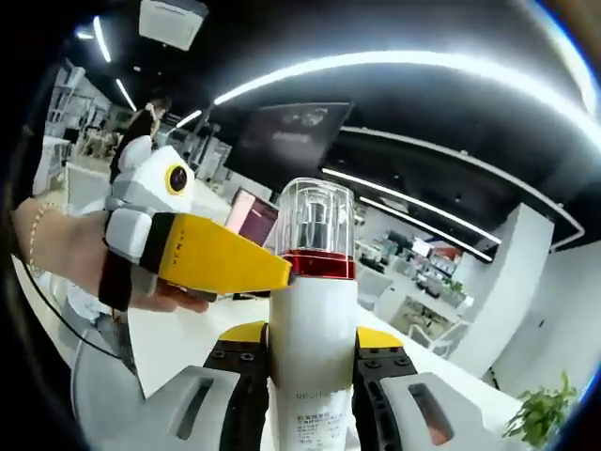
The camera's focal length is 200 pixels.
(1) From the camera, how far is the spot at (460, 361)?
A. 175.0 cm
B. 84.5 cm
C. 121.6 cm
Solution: A
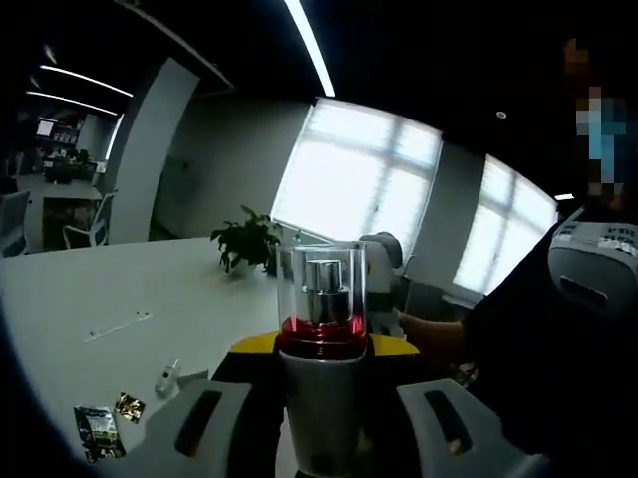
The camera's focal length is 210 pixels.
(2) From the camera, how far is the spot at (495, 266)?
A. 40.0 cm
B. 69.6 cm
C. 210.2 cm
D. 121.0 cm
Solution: C
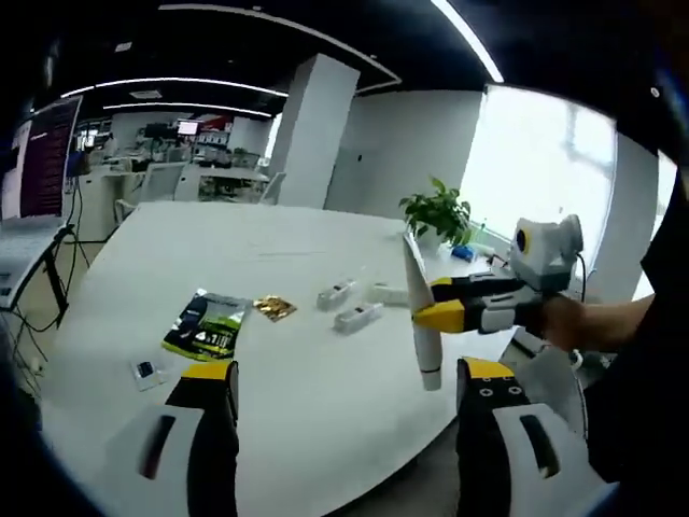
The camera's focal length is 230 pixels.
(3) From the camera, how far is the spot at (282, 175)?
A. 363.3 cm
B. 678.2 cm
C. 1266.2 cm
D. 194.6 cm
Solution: D
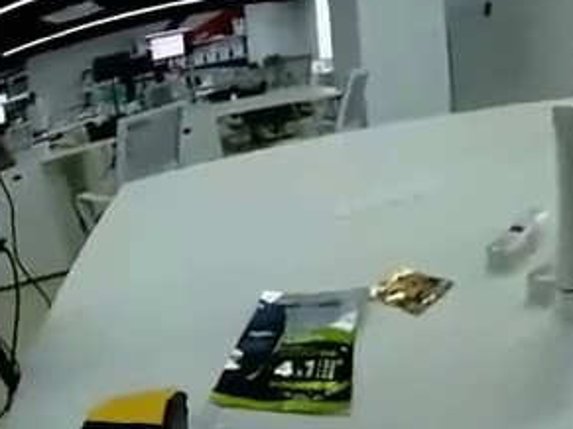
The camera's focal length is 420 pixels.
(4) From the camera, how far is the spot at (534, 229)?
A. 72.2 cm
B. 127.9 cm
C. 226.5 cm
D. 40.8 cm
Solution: D
